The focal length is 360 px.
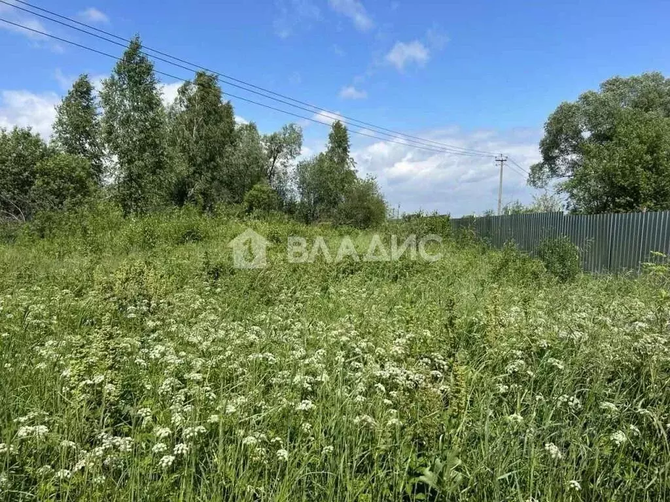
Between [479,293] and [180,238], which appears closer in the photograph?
[479,293]

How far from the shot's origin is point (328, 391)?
2.17m

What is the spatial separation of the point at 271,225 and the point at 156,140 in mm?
12108

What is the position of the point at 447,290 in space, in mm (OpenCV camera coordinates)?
(1785, 626, 5742)

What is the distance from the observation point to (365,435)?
1.83m

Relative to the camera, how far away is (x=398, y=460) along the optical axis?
1624mm

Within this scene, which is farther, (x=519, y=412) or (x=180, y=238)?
(x=180, y=238)

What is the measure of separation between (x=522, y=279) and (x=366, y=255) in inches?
129

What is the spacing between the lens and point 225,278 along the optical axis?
604 centimetres

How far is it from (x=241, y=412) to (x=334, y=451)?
1.73 ft

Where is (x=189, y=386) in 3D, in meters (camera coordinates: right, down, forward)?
(-0.89, 0.83, 2.22)

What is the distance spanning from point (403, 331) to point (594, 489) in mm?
1632

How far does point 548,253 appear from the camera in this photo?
8.91 meters

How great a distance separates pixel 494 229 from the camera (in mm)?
13117

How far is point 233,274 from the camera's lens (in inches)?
255

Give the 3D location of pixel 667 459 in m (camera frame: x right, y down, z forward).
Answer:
(1.54, 0.96, 1.68)

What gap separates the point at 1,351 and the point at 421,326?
11.0 ft

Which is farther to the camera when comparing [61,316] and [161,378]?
[61,316]

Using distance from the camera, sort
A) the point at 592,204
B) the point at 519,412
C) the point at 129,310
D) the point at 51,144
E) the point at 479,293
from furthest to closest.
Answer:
the point at 51,144
the point at 592,204
the point at 479,293
the point at 129,310
the point at 519,412

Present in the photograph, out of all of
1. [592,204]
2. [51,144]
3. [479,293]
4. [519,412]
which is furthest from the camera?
[51,144]

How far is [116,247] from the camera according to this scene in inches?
343

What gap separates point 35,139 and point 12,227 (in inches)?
600

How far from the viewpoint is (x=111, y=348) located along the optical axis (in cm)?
266
